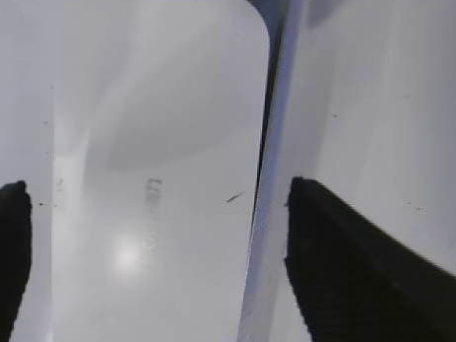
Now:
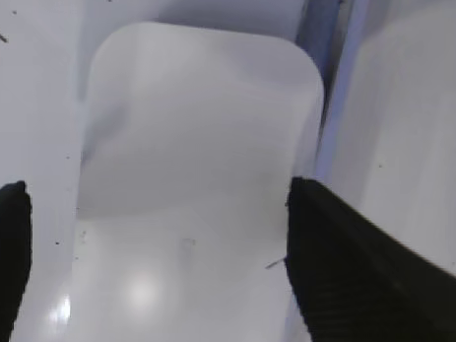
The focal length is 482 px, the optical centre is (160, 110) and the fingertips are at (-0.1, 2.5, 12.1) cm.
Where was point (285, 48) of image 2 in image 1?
[237, 4]
